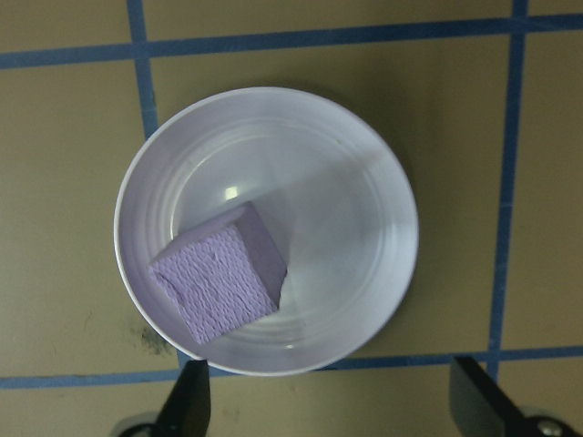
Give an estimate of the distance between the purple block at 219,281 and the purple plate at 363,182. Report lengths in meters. 0.121
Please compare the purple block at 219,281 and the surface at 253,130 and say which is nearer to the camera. purple block at 219,281
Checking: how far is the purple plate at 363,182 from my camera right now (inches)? 11.3
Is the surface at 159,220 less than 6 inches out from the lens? No.
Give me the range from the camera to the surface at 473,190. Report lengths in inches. 11.6
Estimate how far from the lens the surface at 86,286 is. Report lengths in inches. 12.4
